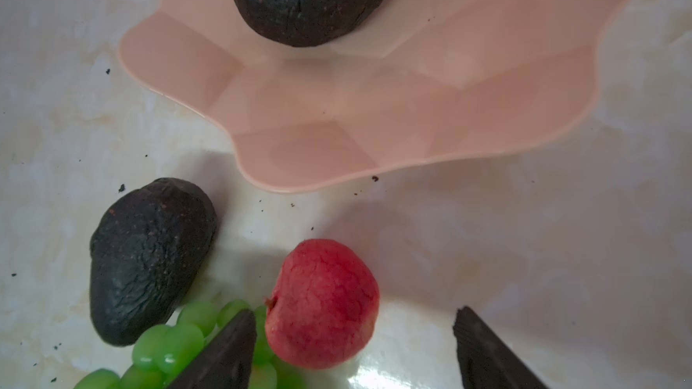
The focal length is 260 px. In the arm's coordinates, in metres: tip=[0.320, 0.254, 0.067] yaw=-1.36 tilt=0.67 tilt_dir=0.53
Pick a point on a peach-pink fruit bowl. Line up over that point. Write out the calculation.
Peach-pink fruit bowl: pixel (463, 74)
Going straight down, the gripper lands at: (359, 307)
Error right in the picture: about 0.051 m
Error up in the picture: about 0.101 m
Picture right, in the arm's axes = (cos(yaw), sin(yaw)) = (cos(-1.36), sin(-1.36)) = (0.209, -0.978)
Picture up, in the arm's axes = (-sin(yaw), cos(yaw)) = (0.978, 0.209)
Move = error right * picture right + error up * picture up = 0.051 * (0.209, -0.978) + 0.101 * (0.978, 0.209) = (0.109, -0.029) m
Goal = tip + move = (0.320, 0.254) + (0.109, -0.029) = (0.429, 0.225) m
Length of the move = sqrt(0.109^2 + (-0.029)^2) = 0.113 m
Lined up already (within 0.02 m)? 0.113 >= 0.02, so no
